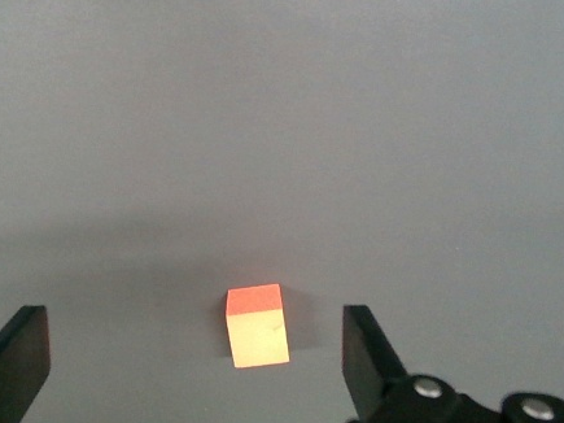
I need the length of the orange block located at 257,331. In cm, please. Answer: 8.5 cm
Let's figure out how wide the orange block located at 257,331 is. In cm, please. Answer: 5.9 cm
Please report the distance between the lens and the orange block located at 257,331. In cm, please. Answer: 53.4 cm
